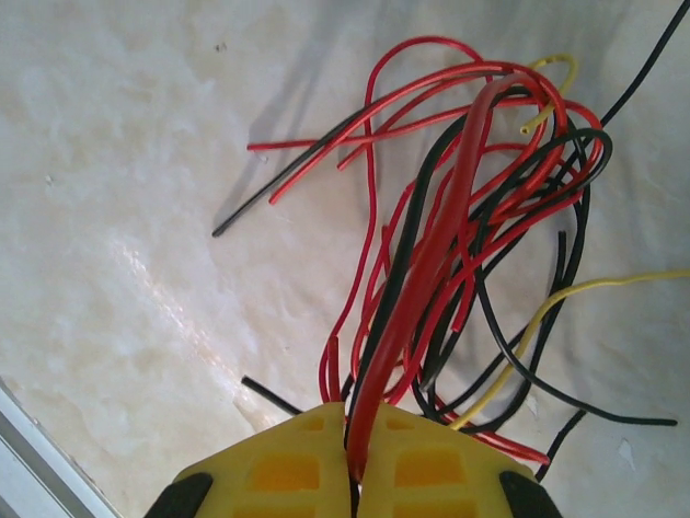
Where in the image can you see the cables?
[466,216]

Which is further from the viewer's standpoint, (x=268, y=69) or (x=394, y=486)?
(x=268, y=69)

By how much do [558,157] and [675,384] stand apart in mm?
130

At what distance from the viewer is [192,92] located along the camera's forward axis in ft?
0.688

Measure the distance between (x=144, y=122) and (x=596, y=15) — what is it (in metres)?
0.224

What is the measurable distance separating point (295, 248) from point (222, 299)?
0.144 feet

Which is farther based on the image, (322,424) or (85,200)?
(85,200)

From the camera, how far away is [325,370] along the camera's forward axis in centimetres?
21.0

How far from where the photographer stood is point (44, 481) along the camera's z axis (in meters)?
0.214

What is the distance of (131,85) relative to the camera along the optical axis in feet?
0.690

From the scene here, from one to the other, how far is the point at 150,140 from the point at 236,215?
0.184ft

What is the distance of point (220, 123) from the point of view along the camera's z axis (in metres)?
0.210

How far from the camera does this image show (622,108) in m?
0.206

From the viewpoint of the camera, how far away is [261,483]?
0.221 ft

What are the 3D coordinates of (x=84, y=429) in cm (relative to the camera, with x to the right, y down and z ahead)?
(-13.2, 8.7, 21.5)

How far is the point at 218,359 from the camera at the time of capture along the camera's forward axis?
213mm

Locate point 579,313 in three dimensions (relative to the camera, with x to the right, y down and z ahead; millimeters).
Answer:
(115, 27, 209)
